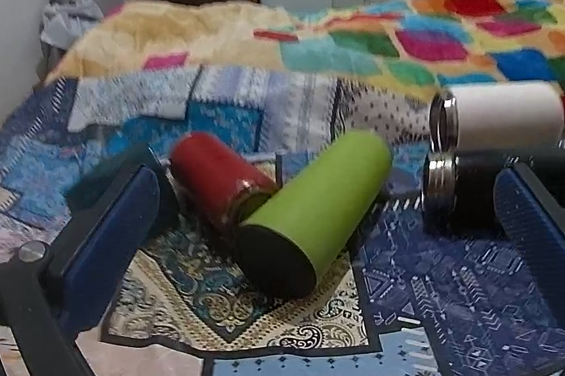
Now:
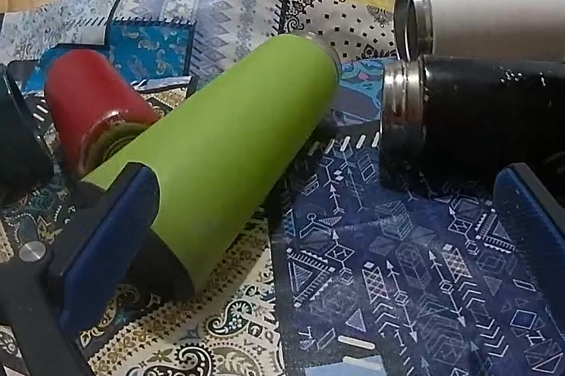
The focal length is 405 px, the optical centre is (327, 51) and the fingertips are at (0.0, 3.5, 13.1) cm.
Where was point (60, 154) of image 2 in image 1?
[195, 209]
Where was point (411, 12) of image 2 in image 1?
[442, 113]
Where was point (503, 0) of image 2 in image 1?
[510, 106]
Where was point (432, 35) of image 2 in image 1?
[457, 131]
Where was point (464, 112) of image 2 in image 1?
[480, 184]
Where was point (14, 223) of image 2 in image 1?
[159, 255]
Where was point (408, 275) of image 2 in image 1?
[439, 283]
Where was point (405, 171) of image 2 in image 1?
[437, 223]
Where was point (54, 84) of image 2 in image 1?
[185, 158]
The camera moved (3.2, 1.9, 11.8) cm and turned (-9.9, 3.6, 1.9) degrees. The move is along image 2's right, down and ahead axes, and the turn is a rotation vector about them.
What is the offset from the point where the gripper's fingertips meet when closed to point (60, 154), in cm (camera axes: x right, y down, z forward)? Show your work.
In image 1: (195, 209)
Lens distortion: too large to triangulate
Depth: about 22.4 cm
Right of the camera: about -18.1 cm
Down from the camera: about 7.0 cm
From the fingertips = (right, down, depth) - fingertips = (-18.1, 7.0, 22.4) - (0.0, 3.5, 13.1) = (-18.1, 3.5, 9.3) cm
Between the fingers? no
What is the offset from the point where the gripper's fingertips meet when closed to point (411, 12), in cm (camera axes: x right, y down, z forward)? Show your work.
In image 1: (442, 113)
Lens distortion: too large to triangulate
Depth: about 29.5 cm
Right of the camera = (x - centre x) * depth / focal length = (411 - 327) * 29.5 / 405 = 6.1 cm
Down from the camera = (y - centre y) * depth / focal length = (12 - 51) * 29.5 / 405 = -2.8 cm
From the fingertips = (right, down, depth) - fingertips = (6.1, -2.8, 29.5) - (0.0, 3.5, 13.1) = (6.1, -6.3, 16.4) cm
Between the fingers? no
